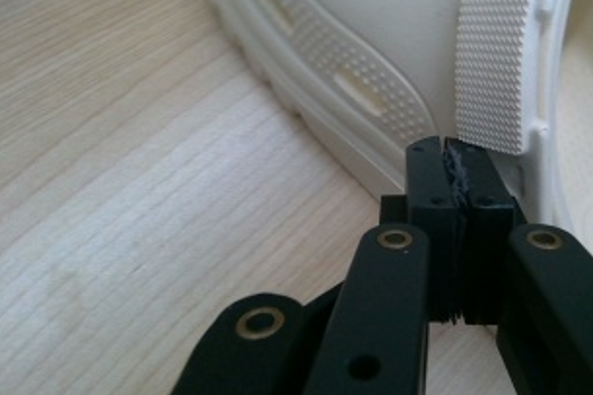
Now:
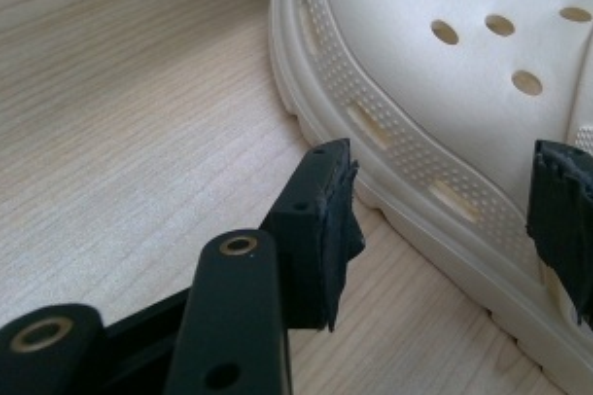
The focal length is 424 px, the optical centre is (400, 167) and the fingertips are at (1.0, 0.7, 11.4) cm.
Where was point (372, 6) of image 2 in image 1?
out of view
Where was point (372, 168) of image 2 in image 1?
[282, 59]
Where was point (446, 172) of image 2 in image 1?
[345, 52]
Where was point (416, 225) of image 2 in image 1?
[331, 128]
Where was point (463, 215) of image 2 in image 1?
[368, 107]
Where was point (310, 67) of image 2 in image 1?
out of view
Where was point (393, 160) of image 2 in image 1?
[299, 46]
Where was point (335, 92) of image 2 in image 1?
out of view
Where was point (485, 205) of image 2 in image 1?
[384, 90]
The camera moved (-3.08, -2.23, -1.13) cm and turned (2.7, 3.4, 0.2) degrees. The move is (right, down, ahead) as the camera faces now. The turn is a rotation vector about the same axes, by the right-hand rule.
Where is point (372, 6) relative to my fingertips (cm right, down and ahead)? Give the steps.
Same point in image 1: out of view, so can't triangulate
Estimated depth ≈ 12.3 cm
Right of the camera = (x - centre x) × depth / focal length = (372 - 400) × 12.3 / 424 = -0.8 cm
Down from the camera = (y - centre y) × depth / focal length = (6 - 167) × 12.3 / 424 = -4.7 cm
Offset = (right, down, depth) - fingertips = (-0.8, -4.7, 12.3) - (1.0, 0.7, 11.4) = (-1.8, -5.4, 0.9) cm
If I closed now, would that point be between the fingertips? no
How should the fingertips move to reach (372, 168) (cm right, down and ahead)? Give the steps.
Same point in image 1: (282, 59)
Lens distortion: small
Without the rotation = (282, 59) rotated by (-2.7, -3.4, -0.2) degrees = (256, 79)
Disparity in x = 256 - 372 = -116 px
Pixels from centre = 256 - 400 = -144 px
Depth = (focal length × move right - pixels from centre × move ahead) / disparity = (424 × (-3.08) - (-144) × (-1.13)) / (-116) = (-1305.92 - 162.72) / (-116) = -1468.64 / (-116) = 12.7 cm
Right of the camera = (x - centre x) × depth / focal length = (372 - 400) × 12.7 / 424 = -0.8 cm
Down from the camera = (y - centre y) × depth / focal length = (168 - 167) × 12.7 / 424 = 0.0 cm
Offset = (right, down, depth) - fingertips = (-0.8, 0.0, 12.7) - (1.0, 0.7, 11.4) = (-1.8, -0.7, 1.3) cm
If I closed now, would that point be between the fingertips? no
